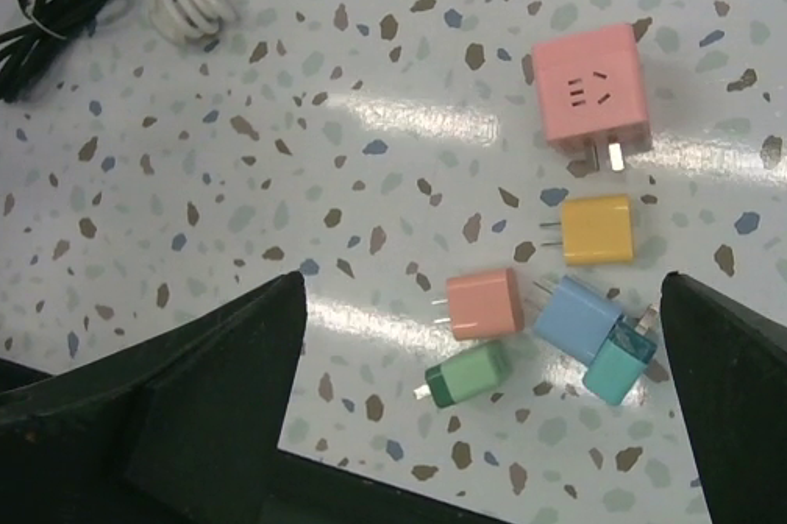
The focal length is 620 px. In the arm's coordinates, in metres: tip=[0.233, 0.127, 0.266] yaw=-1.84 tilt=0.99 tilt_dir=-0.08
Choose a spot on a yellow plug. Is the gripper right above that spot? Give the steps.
Yellow plug: pixel (597, 236)
Going straight down, the gripper lands at: (599, 276)
Gap right in the picture ≈ 0.003 m
Gap up in the picture ≈ 0.025 m
Picture right, in the arm's axes = (cos(yaw), sin(yaw)) = (cos(-1.84), sin(-1.84)) = (-0.266, -0.964)
Picture up, in the arm's axes = (-sin(yaw), cos(yaw)) = (0.964, -0.266)
Move = gap right × picture right + gap up × picture up = 0.003 × (-0.266, -0.964) + 0.025 × (0.964, -0.266) = (0.023, -0.010) m
New position = tip + move = (0.233, 0.127) + (0.023, -0.010) = (0.256, 0.117) m
Length of the move = √(0.023² + (-0.010)²) = 0.025 m
Lined up (within 0.02 m)? 0.025 ≥ 0.02, so no
